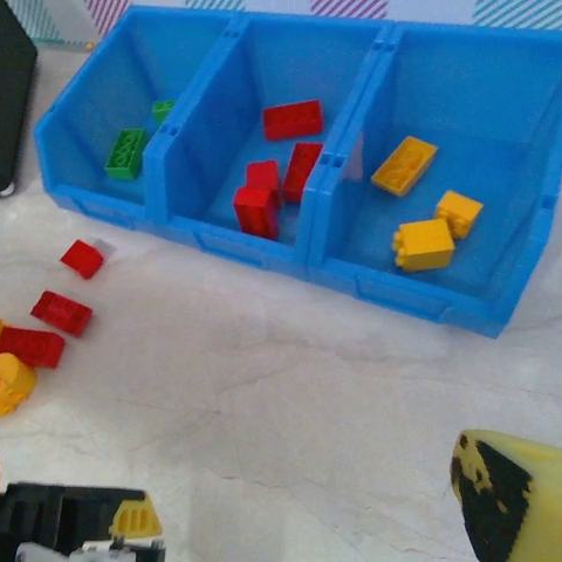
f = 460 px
How far must the fingertips go to be at the yellow brick @ (410, 160)?
roughly 17.0 inches
